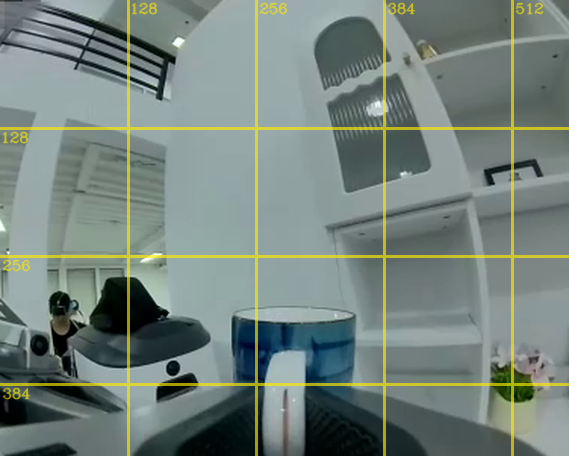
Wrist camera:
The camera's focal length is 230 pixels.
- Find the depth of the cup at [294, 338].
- Around 10.6cm.
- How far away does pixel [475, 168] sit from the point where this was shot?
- 52.0cm, roughly.
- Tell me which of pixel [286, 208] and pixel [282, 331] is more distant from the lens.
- It would be pixel [286, 208].
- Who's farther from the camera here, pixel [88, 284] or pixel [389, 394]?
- That would be pixel [88, 284].
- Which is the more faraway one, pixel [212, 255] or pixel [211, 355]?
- Pixel [212, 255], I'd say.
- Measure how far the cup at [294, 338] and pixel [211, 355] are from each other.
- Close to 89.6cm.
